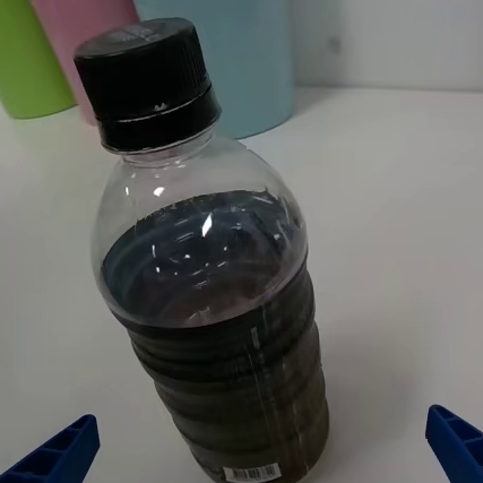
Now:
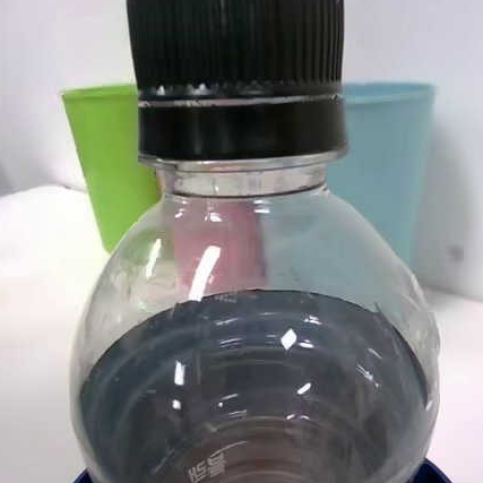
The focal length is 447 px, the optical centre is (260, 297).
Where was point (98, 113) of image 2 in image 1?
out of view
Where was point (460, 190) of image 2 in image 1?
out of view
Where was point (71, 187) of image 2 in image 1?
out of view
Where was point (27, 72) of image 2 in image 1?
out of view
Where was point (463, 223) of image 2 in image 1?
[333, 11]
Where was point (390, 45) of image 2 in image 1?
out of view
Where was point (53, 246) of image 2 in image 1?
out of view
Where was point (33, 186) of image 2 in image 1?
out of view
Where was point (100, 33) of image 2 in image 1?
out of view
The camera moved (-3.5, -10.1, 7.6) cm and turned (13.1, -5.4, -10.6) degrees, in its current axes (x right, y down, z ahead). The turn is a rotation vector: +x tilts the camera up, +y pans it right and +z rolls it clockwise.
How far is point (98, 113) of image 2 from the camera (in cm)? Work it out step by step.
Match in image 1: out of view, so can't triangulate
Depth: about 54.2 cm
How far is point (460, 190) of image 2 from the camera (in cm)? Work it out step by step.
Match in image 1: out of view, so can't triangulate
Depth: about 45.4 cm
